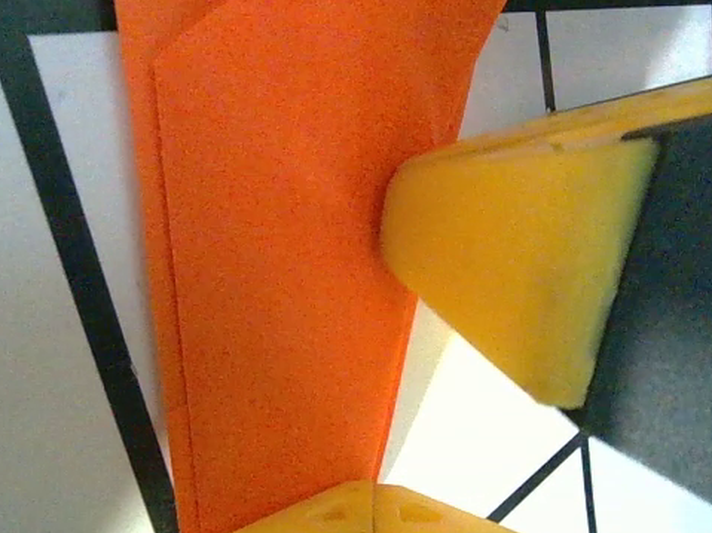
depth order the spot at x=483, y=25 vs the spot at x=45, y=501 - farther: the spot at x=483, y=25
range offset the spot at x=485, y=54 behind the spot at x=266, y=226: 3.1 cm
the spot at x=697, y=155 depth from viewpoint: 6.0 cm
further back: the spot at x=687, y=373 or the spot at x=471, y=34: the spot at x=471, y=34
